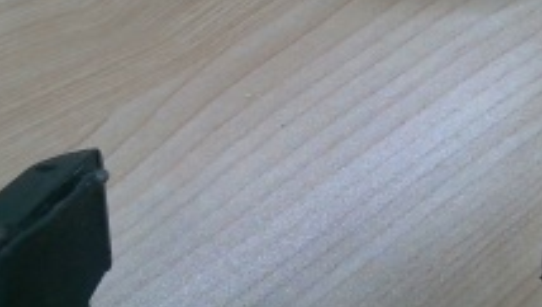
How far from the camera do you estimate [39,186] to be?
0.082 metres

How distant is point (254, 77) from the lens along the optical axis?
0.162 m

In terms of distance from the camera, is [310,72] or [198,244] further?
[310,72]

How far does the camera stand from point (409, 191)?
0.137m

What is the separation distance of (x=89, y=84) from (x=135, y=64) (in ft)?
0.049

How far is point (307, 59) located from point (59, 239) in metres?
0.103

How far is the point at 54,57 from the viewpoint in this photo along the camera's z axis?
17.5 cm

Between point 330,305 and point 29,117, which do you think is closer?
point 330,305

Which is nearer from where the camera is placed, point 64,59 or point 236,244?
point 236,244

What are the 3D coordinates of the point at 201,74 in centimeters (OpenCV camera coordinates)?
(-2.1, -2.4, 16.5)

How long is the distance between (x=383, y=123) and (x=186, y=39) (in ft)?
0.224

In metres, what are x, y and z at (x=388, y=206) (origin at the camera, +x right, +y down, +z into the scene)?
(0.029, 0.013, 0.135)

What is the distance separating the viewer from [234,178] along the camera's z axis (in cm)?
14.4

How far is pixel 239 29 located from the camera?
6.84 inches

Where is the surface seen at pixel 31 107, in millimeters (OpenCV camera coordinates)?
(-72, -14, 164)

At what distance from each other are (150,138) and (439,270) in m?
0.083

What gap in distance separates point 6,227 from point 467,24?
5.59 inches

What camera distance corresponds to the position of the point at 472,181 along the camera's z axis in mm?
137

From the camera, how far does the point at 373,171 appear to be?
141 mm

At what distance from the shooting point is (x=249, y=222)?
5.38 inches

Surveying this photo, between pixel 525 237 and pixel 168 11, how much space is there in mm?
127
